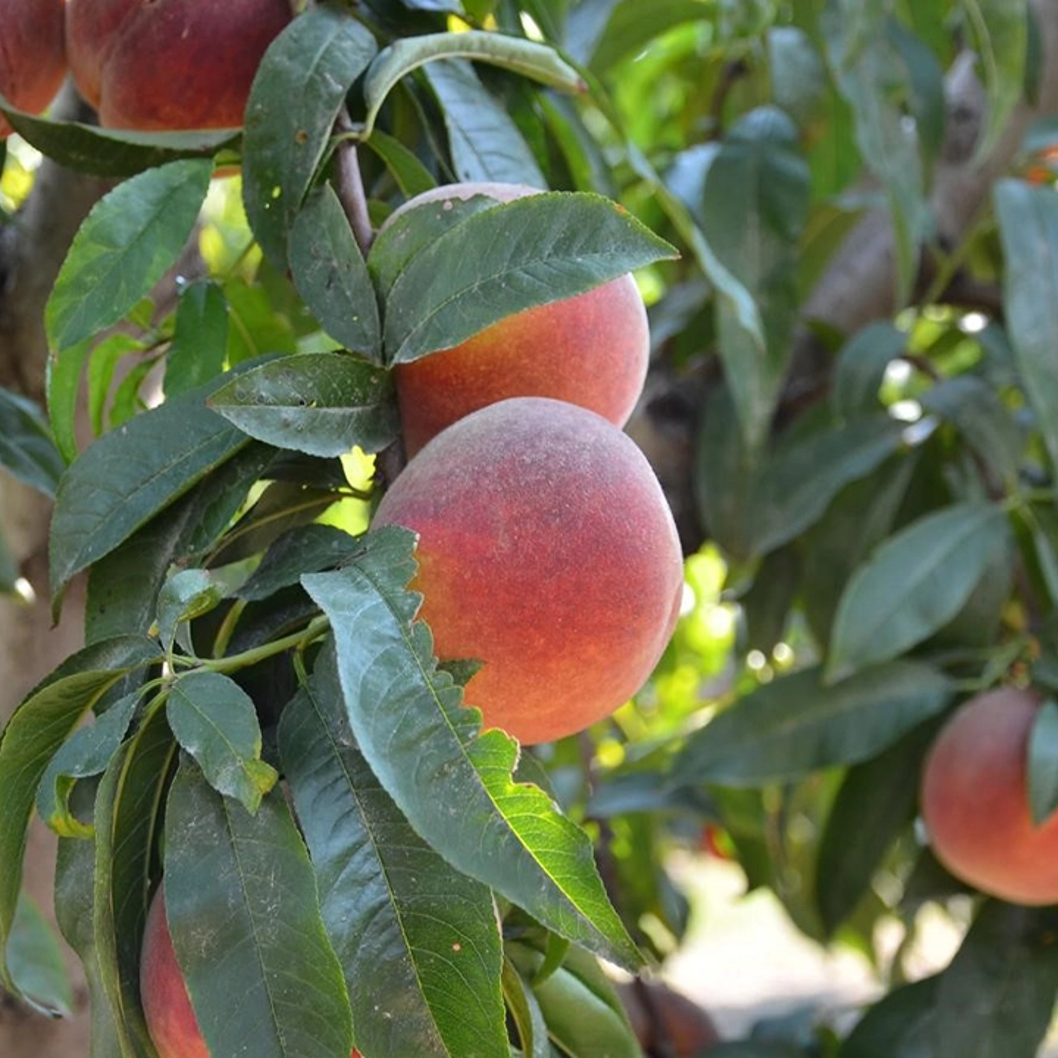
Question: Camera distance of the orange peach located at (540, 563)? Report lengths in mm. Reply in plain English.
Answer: The distance from the camera to the orange peach located at (540, 563) is 635 mm.

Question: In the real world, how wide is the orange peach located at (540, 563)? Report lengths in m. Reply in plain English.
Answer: The estimated width of the orange peach located at (540, 563) is 0.079 m.

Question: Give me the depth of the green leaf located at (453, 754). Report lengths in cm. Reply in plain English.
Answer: The depth of the green leaf located at (453, 754) is 57.7 cm.

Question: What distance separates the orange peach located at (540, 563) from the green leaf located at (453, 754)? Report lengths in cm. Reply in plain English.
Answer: From the orange peach located at (540, 563) to the green leaf located at (453, 754) it is 7.3 cm.

